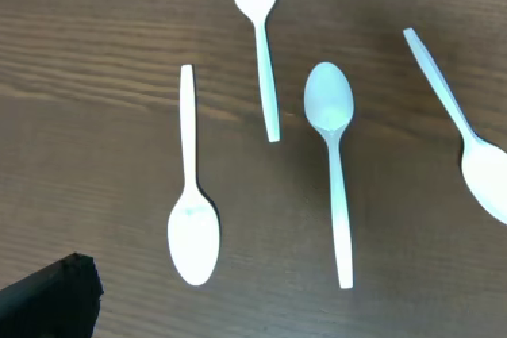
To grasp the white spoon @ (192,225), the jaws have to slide left.
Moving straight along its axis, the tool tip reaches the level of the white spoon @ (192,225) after 18.2 cm.
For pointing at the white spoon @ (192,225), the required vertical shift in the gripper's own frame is down.
